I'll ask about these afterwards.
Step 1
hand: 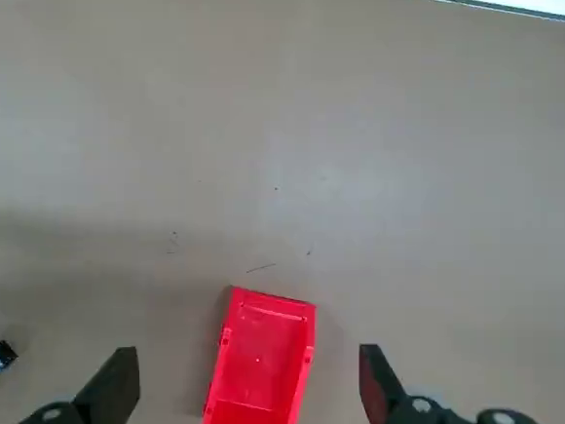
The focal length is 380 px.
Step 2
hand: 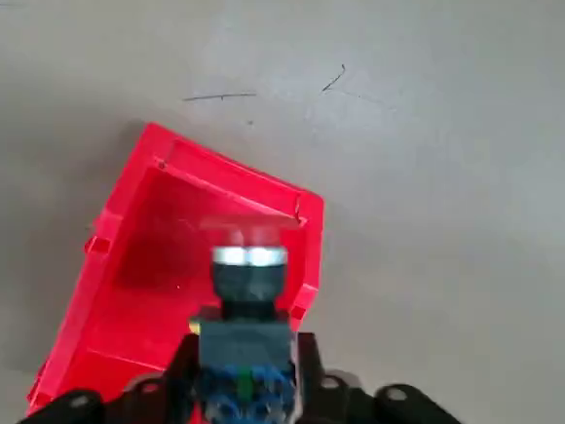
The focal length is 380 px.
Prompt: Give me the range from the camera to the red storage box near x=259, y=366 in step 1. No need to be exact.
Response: 52 cm

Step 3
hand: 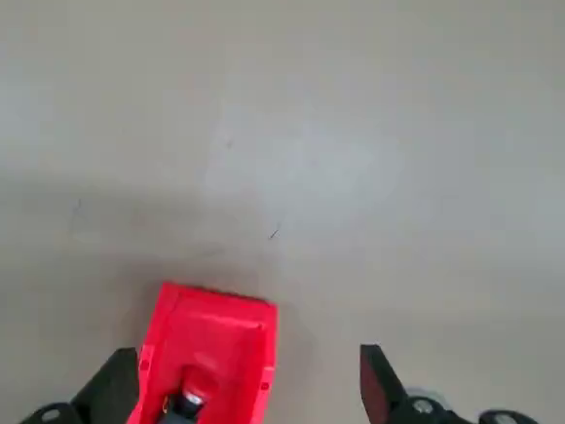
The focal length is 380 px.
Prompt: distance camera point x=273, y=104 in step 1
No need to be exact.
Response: 52 cm

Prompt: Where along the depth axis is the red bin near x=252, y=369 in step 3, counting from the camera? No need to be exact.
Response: 35 cm

